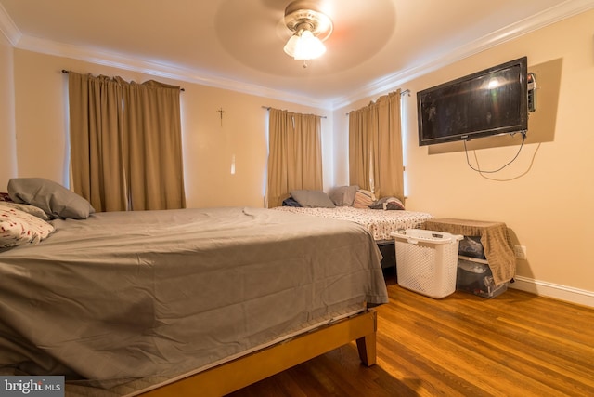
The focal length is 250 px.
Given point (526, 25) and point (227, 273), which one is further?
point (526, 25)

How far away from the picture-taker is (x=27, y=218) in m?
1.10

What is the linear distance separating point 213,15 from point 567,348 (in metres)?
3.40

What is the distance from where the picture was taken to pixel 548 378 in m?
1.25

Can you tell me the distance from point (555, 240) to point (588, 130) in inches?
36.2

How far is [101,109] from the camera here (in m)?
2.64

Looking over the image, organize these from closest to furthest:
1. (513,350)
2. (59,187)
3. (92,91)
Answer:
(513,350), (59,187), (92,91)

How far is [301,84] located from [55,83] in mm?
2753

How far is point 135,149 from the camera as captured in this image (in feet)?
9.14

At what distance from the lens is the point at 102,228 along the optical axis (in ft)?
4.58

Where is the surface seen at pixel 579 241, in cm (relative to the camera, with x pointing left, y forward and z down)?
(-231, 205, 35)

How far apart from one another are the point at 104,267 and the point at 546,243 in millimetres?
3154

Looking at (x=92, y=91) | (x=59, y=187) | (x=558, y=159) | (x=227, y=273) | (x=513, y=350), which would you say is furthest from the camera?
(x=92, y=91)

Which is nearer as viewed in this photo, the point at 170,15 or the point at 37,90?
the point at 170,15

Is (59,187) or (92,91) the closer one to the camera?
(59,187)

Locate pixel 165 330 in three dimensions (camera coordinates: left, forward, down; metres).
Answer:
(0.46, 0.87, 0.46)

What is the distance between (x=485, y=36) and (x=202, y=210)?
327 cm

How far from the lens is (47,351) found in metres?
0.70

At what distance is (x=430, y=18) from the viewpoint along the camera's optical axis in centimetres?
218

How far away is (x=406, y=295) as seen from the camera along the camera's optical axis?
231cm

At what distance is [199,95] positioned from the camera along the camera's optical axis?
3271 millimetres

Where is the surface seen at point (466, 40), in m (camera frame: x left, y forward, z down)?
(-1.73, 2.57, -1.61)

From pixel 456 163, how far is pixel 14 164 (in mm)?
4473
